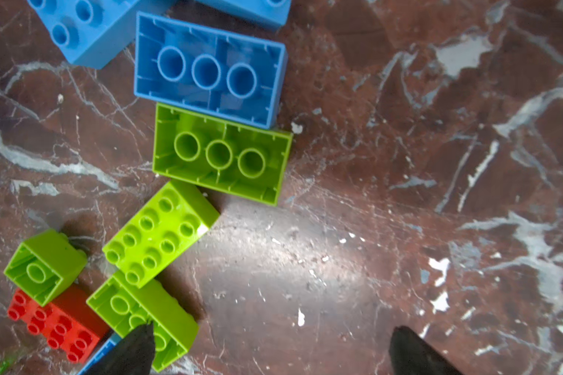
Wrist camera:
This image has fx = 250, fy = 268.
[request] How far ahead of the fingertips is the small lime green lego at (46, 264), measured along the gripper's pointing direction?
a: 5.9cm
b: 0.7cm
c: 2.9cm
d: 1.4cm
[reply] a
[request] Looking at this frame, should the TCP go left to align with the small lime green lego at (46, 264)?
a: Yes
b: No
[reply] a
